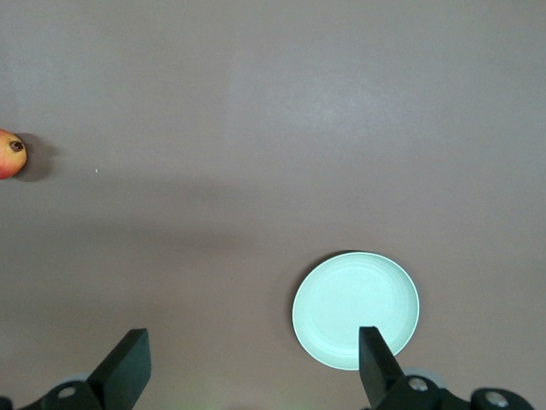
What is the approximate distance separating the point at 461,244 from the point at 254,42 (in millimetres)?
492

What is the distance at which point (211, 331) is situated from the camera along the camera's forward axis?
64.7 centimetres

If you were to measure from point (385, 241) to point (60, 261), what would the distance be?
1.862ft

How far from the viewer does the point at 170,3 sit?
21.46 inches

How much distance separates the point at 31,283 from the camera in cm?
62.4

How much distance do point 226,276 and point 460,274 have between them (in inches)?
16.56

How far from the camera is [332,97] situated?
0.574m

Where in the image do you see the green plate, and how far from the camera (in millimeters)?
[350,304], 635 millimeters

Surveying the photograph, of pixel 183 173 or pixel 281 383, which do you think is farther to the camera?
pixel 281 383

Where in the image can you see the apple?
[2,153]

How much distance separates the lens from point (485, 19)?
55.4cm

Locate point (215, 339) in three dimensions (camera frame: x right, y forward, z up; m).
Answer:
(-0.105, 0.650, -0.246)

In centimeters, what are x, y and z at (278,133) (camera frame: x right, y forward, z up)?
(0.8, 58.3, 11.7)

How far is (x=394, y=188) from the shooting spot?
60.3cm

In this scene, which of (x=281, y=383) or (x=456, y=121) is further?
(x=281, y=383)

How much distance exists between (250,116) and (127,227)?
11.08 inches

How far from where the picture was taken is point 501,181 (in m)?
0.603

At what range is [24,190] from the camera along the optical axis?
594 millimetres

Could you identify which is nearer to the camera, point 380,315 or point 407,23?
point 407,23
